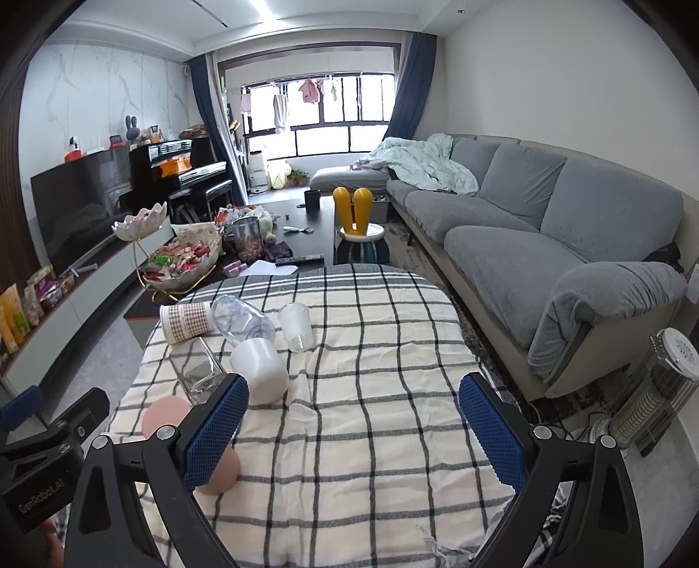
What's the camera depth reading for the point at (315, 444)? ~0.9 feet
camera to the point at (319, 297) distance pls ~1.7 feet
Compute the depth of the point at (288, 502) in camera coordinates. ~0.7 feet
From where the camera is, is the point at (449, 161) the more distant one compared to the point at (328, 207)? yes
